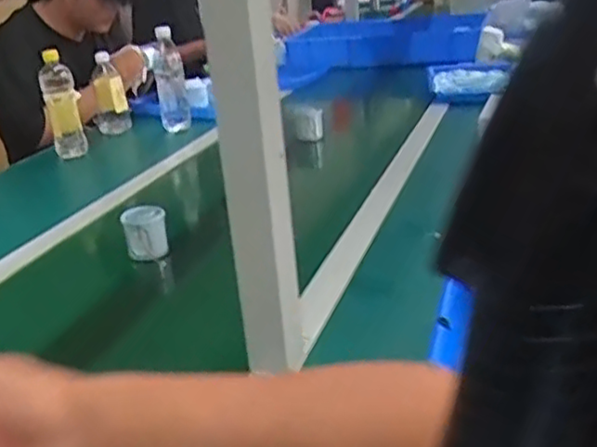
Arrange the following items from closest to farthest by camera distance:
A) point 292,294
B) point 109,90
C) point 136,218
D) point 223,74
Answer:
point 223,74, point 292,294, point 136,218, point 109,90

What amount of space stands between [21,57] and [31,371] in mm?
1322

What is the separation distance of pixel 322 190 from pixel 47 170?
61.8 cm

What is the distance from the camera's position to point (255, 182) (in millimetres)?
541

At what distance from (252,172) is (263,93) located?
64 millimetres

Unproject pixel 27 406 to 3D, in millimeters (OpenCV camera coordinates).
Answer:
(-165, 112, 407)

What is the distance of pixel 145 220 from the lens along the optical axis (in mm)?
881

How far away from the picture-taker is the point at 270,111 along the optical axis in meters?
0.52

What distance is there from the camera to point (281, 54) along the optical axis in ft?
7.23

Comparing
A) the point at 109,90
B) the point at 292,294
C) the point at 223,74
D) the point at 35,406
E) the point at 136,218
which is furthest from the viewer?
the point at 109,90

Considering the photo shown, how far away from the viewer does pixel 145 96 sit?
5.556 ft

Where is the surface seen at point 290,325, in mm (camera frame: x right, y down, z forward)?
(-7, 90, 595)

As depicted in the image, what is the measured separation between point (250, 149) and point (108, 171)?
1023mm

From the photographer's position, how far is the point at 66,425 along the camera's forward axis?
40.2cm

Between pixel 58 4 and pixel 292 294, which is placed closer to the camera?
pixel 292 294

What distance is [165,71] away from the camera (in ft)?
4.89

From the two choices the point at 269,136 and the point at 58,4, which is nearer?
the point at 269,136

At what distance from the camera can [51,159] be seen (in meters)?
1.48

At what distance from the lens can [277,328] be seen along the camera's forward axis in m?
0.59

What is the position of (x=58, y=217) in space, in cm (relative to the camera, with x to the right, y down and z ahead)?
(-55.5, -1.4, 154.3)

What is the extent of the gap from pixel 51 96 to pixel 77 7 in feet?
1.17

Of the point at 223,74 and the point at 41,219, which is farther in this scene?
the point at 41,219

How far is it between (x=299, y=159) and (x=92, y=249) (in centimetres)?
52.6
